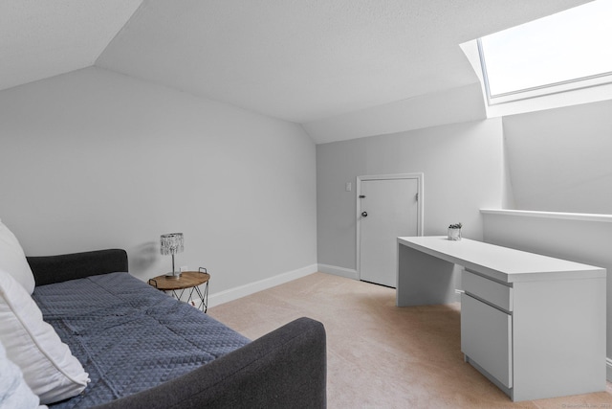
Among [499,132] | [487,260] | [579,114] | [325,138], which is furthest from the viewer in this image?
[325,138]

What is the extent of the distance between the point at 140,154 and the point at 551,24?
3438mm

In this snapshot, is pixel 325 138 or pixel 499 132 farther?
pixel 325 138

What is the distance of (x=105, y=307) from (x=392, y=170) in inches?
123

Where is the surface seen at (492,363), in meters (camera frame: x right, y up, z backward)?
(1.11, -0.94, -1.70)

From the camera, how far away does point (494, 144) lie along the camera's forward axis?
285cm

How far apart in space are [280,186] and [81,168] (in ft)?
6.90

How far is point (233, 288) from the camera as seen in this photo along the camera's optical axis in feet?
10.5

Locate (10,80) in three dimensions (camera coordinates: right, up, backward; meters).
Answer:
(-1.84, 0.77, -1.79)

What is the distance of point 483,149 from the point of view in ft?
9.60

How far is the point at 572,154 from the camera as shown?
2.38 meters

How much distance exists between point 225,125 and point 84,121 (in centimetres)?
124

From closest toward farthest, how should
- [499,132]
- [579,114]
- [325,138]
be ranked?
1. [579,114]
2. [499,132]
3. [325,138]

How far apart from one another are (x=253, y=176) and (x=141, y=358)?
2.55 meters

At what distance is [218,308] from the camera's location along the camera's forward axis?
294 cm

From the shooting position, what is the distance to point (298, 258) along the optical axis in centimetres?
404

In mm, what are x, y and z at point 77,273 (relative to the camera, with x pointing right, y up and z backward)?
(-1632, -493, -2053)

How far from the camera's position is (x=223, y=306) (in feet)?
9.89

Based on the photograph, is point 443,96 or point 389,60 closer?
point 389,60

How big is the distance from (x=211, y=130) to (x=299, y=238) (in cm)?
187

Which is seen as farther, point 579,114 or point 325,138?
point 325,138

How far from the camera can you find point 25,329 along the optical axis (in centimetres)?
76

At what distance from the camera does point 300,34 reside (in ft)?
5.95
